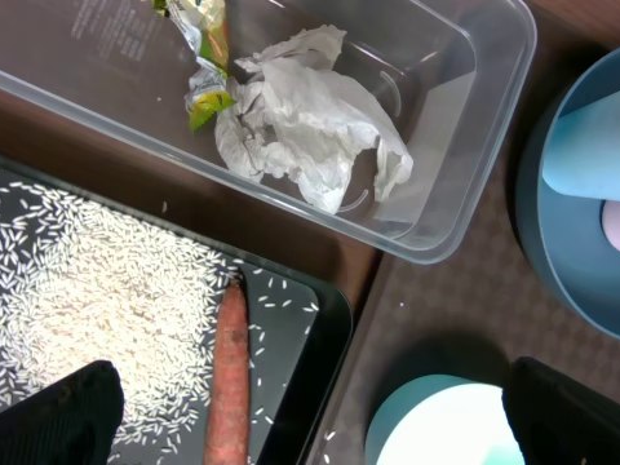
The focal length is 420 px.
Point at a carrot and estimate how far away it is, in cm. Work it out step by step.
Pixel: (226, 434)
Edges: (213, 372), (248, 376)
Size in the image = sqrt((248 - 213)^2 + (376 - 372)^2) = 35 px
Real size: about 2.0 cm
Distance = focal length * real size / size in the image = 420 * 2.0 / 35 = 24.0 cm
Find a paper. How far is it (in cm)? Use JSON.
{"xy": [308, 118], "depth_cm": 21.3}
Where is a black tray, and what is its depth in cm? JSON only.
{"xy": [299, 362], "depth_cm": 27.6}
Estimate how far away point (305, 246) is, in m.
0.275
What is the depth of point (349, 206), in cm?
27.7
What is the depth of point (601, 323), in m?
0.277
